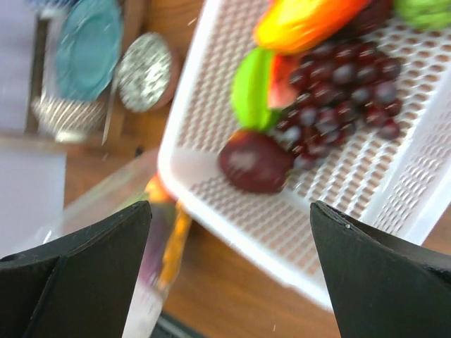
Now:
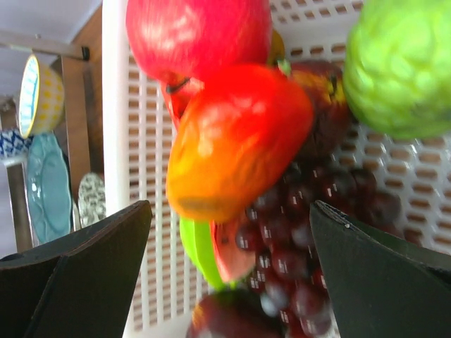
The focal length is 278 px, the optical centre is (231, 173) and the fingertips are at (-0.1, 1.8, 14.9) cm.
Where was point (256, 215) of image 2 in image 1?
[309, 63]
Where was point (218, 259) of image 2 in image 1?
[272, 89]
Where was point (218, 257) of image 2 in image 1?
[273, 87]
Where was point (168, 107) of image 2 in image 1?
out of view
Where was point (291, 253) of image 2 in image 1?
[328, 87]
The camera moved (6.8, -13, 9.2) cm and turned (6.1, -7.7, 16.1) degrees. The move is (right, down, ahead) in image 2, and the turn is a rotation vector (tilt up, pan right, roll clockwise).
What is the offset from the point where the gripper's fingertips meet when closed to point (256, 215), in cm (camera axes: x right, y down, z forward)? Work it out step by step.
In image 1: (309, 63)
Lens distortion: small
With the camera's turn undone = (309, 63) rotated by (-6.1, 7.7, -16.1) degrees = (316, 70)
Parallax in y = 70 - 215 = -145 px
Pixels from centre = 70 - 173 = -103 px
Depth = (focal length * move down - pixels from centre * move ahead) / parallax = (278 * (-13) - (-103) * 9.2) / (-145) = (-3614 - (-947.6)) / (-145) = -2666.4 / (-145) = 18.4 cm
Right of the camera = (x - centre x) * depth / focal length = (256 - 231) * 18.4 / 278 = 1.7 cm
Down from the camera = (y - centre y) * depth / focal length = (215 - 173) * 18.4 / 278 = 2.8 cm
From the fingertips = (right, down, depth) - fingertips = (1.7, 2.8, 18.4) - (-0.1, 1.8, 14.9) = (1.8, 1.0, 3.5) cm
Between the fingers? no
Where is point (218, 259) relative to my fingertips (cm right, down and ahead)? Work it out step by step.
In image 1: (272, 89)
Lens distortion: small
With the camera's turn undone = (272, 89) rotated by (-6.1, 7.7, -16.1) degrees = (288, 105)
Parallax in y = 105 - 259 = -154 px
Pixels from centre = 105 - 173 = -68 px
Depth = (focal length * move down - pixels from centre * move ahead) / parallax = (278 * (-13) - (-68) * 9.2) / (-154) = (-3614 - (-625.6)) / (-154) = -2988.4 / (-154) = 19.4 cm
Right of the camera = (x - centre x) * depth / focal length = (218 - 231) * 19.4 / 278 = -0.9 cm
Down from the camera = (y - centre y) * depth / focal length = (259 - 173) * 19.4 / 278 = 6.0 cm
From the fingertips = (right, down, depth) - fingertips = (-0.9, 6.0, 19.4) - (-0.1, 1.8, 14.9) = (-0.8, 4.2, 4.5) cm
Between the fingers? no
